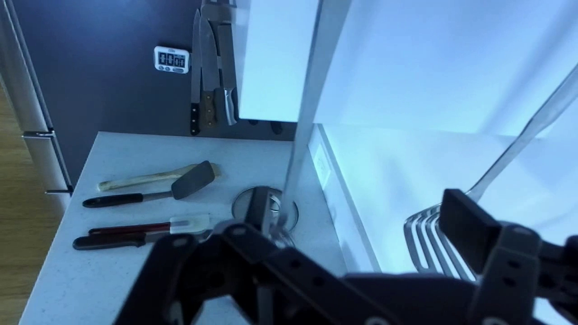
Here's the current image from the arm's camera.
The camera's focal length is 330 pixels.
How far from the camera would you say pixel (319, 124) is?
Approximately 104.3 centimeters.
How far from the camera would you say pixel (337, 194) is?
Approximately 85.6 centimeters.
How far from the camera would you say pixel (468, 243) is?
Approximately 13.7 centimeters.
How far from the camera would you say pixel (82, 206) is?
Approximately 77.2 centimeters.
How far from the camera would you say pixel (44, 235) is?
Approximately 173.9 centimeters.
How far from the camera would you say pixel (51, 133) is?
Approximately 101.4 centimeters.
